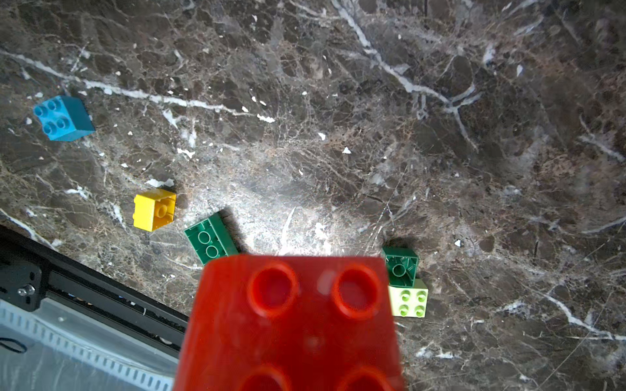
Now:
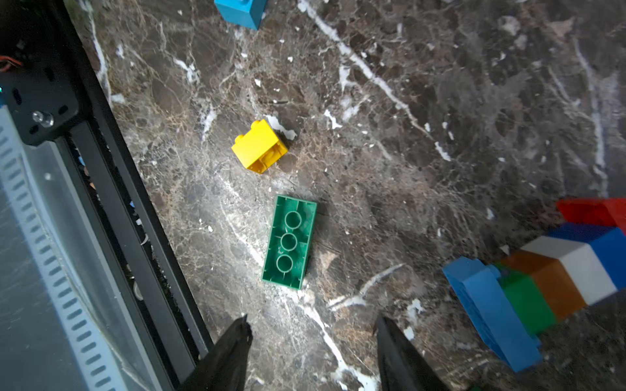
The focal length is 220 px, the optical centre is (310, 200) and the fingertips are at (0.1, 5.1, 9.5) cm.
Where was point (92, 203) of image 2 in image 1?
[99, 314]
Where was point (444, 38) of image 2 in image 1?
[210, 37]
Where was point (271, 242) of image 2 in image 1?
[202, 260]
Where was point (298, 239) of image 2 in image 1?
[215, 245]
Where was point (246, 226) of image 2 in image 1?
[190, 258]
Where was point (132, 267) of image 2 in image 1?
[151, 330]
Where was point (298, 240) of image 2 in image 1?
[216, 245]
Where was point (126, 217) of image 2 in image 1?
[123, 306]
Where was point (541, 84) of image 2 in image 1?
[293, 17]
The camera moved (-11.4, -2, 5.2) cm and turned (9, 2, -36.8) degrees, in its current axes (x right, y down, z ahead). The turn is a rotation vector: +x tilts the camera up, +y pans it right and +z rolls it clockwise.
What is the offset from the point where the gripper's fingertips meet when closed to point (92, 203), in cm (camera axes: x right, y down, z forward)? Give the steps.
Same point in image 1: (99, 314)
Lens distortion: small, but non-square pixels can throw off triangulation
Depth by eye ≈ 21.1 cm
Right of the camera = (x - centre x) * depth / focal length = (92 - 310) * 21.1 / 220 = -20.9 cm
Down from the camera = (y - centre y) * depth / focal length = (203 - 200) * 21.1 / 220 = 0.3 cm
Offset = (right, down, depth) - fingertips = (-20.9, 0.3, 21.1) - (0.1, 5.1, 9.5) = (-21.0, -4.8, 11.6) cm
Would closing now pinch that exact spot? no
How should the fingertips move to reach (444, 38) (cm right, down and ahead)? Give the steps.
Same point in image 1: (210, 37)
Lens distortion: small
With the camera's turn undone = (210, 37) rotated by (-9, -2, 36.8) degrees = (309, 57)
Disparity in x = 309 - 444 = -135 px
Pixels from centre = 309 - 310 = -1 px
Depth = (focal length * move right - pixels from centre * move ahead) / disparity = (220 * (-11.4) - (-1) * 5.2) / (-135) = (-2508 - (-5.2)) / (-135) = -2502.8 / (-135) = 18.5 cm
Right of the camera ≈ 11.3 cm
Down from the camera ≈ -12.8 cm
Offset = (right, down, depth) - fingertips = (11.3, -12.8, 18.5) - (0.1, 5.1, 9.5) = (11.2, -17.9, 9.0) cm
Would closing now pinch that exact spot? no
